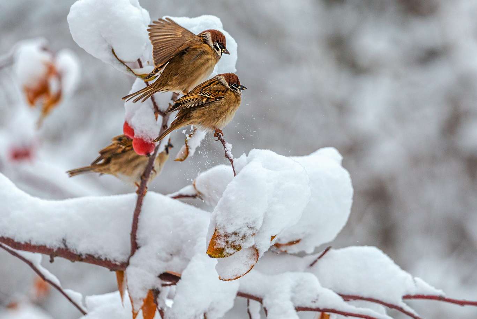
What depth does the camera see the perched sparrow at x=180, y=58 at?
Answer:
747 millimeters
Is the perched sparrow at x=180, y=58 bigger than the branch at x=145, y=185, or the other way around?
Answer:
the branch
What gripper opening do I need for the branch at x=145, y=185?
Answer:
8 millimeters
